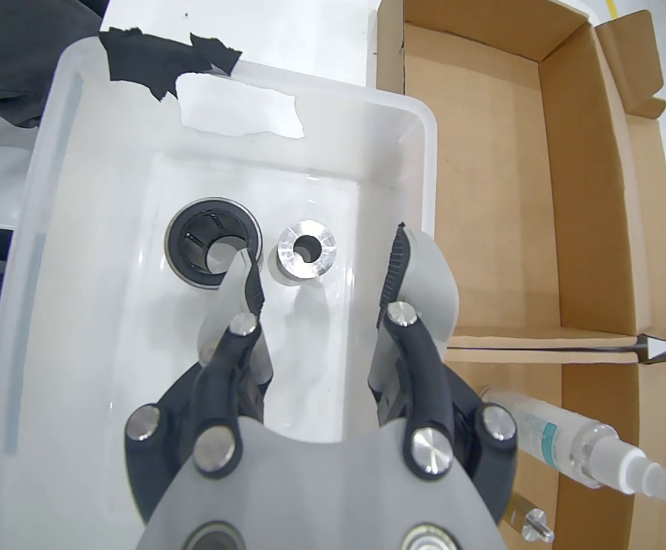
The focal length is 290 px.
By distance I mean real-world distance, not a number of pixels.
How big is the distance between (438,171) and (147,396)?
0.302 m

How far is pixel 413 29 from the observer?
0.272 m

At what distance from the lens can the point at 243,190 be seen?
23.1 centimetres

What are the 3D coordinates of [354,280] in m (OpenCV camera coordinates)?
(0.016, 0.005, 0.243)

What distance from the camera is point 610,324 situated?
240mm

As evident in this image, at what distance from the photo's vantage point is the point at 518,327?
0.272m

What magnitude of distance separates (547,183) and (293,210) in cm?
27.3

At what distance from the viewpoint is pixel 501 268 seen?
0.896 feet

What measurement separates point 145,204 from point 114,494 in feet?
0.685

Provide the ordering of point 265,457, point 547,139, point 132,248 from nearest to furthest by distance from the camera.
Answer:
1. point 265,457
2. point 132,248
3. point 547,139

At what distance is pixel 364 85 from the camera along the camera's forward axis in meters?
0.260

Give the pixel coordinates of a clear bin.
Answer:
(376, 123)

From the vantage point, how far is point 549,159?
0.970 ft

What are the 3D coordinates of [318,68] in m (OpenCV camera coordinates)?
(-0.015, -0.193, 0.252)

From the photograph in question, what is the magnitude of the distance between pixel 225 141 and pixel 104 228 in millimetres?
101

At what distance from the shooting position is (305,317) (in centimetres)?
23.5

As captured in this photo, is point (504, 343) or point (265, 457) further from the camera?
point (504, 343)

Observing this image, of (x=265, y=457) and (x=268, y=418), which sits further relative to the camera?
(x=268, y=418)
